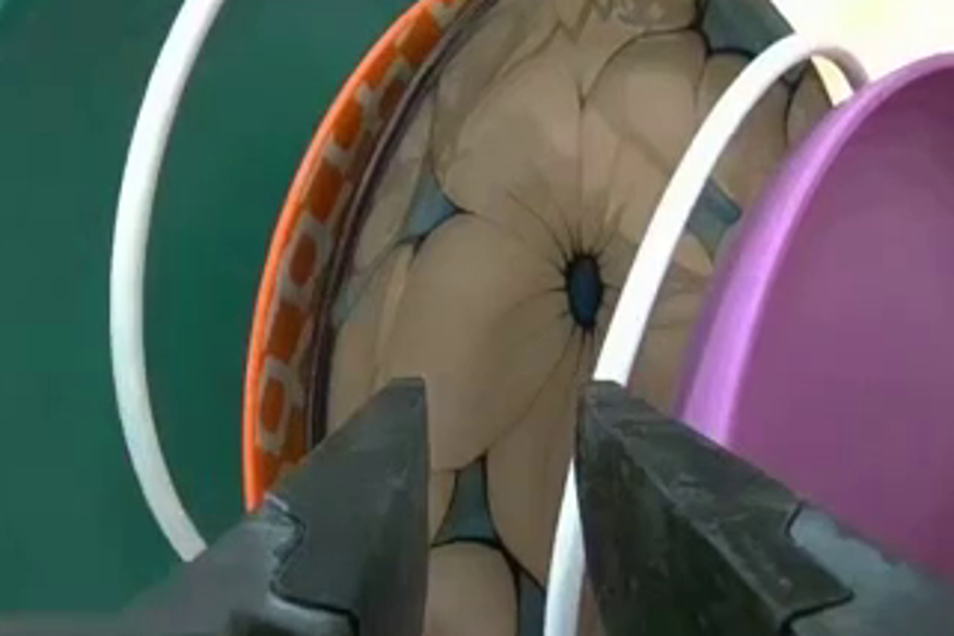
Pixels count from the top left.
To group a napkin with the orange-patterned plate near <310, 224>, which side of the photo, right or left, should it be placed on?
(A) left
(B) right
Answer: A
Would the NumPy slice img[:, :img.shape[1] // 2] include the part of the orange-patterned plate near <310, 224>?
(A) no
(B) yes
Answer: B
